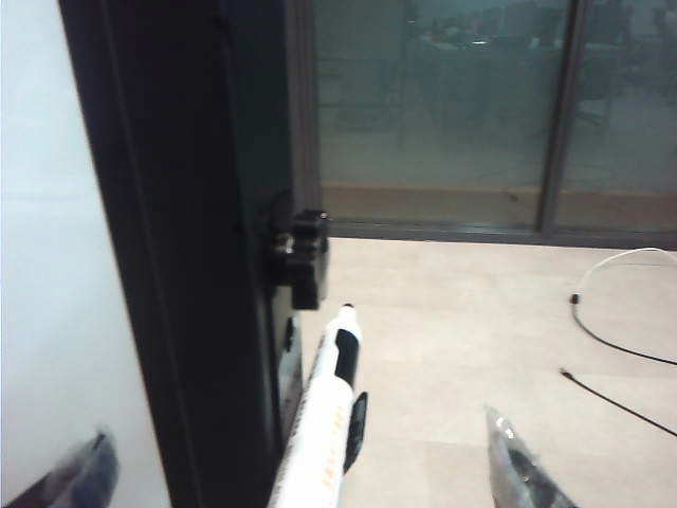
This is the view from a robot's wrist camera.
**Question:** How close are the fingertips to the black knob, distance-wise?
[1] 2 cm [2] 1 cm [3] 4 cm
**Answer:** 3

